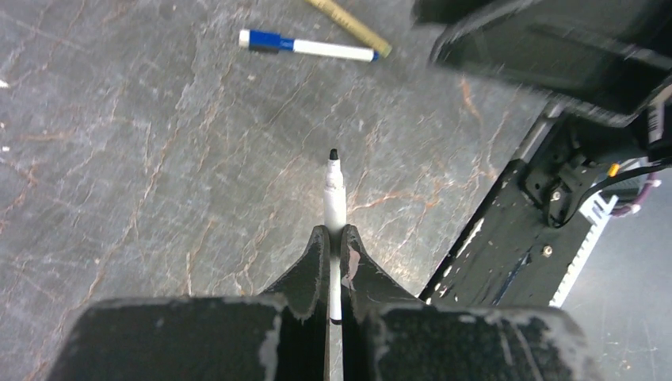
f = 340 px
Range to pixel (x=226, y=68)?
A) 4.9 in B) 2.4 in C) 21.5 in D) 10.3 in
D) 10.3 in
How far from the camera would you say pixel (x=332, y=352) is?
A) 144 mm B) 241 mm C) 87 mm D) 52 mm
D) 52 mm
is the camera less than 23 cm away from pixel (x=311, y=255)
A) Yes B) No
A) Yes
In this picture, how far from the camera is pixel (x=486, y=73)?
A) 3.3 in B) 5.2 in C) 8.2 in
B) 5.2 in
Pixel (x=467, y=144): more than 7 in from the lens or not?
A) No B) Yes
B) Yes
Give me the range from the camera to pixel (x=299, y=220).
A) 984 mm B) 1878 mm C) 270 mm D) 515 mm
C) 270 mm
